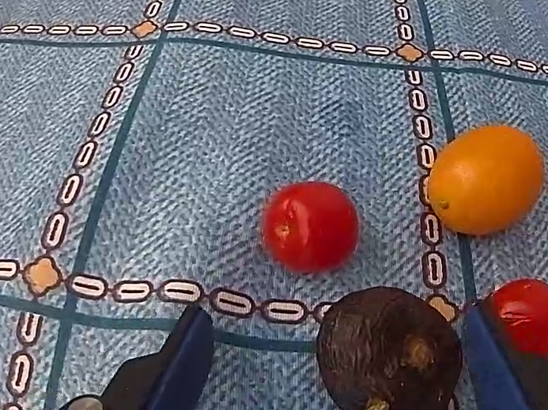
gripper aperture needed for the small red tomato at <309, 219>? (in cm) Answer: Around 2.8 cm across.
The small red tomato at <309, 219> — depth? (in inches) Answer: Somewhere near 5.4 in.
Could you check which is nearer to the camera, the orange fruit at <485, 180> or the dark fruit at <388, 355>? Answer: Closer: the dark fruit
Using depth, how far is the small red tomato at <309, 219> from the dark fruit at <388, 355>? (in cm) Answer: Looks like 4.5 cm.
